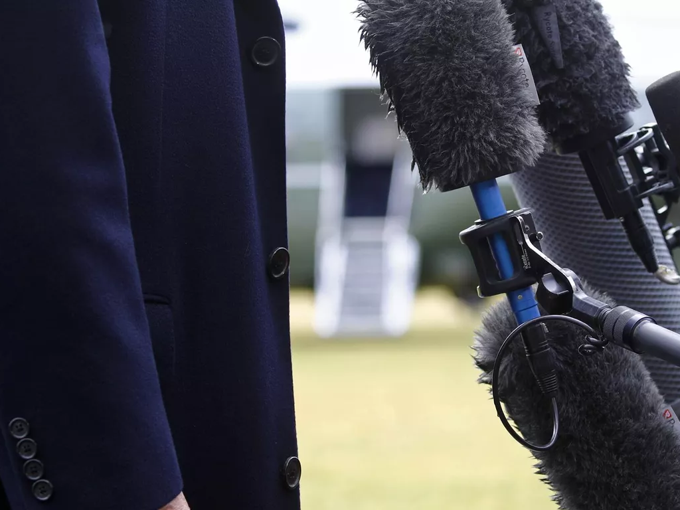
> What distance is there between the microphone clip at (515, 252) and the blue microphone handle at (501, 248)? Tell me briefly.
Around 1.1 centimetres.
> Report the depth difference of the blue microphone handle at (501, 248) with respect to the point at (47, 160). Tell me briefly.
24.2 centimetres, approximately.
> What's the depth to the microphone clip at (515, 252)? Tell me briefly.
About 101.2 centimetres from the camera.
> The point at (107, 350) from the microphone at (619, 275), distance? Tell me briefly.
Best guess: 61.0 centimetres.
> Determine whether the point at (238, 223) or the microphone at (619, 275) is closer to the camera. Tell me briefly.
Looks like the point at (238, 223).
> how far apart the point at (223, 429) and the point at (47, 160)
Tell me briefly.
Close to 24.5 centimetres.
